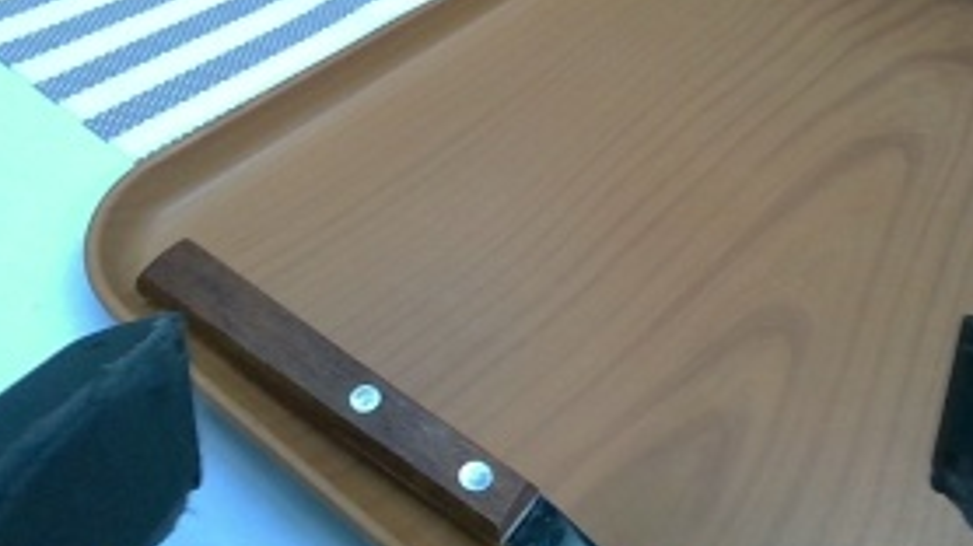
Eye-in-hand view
Please tell me the depth of the bare tray as seen from the camera. In centimetres, please. Use a full sentence.
=> The distance from the camera to the bare tray is 24.5 cm.
In the real world, how wide is the brown wooden handle in centimetres? Use a full sentence.
=> A grasp on the brown wooden handle requires a jaw opening of about 1.3 cm.
What depth does the camera see the brown wooden handle at in centimetres? Use a full sentence.
=> The camera's distance to the brown wooden handle comes out to 15.7 cm.
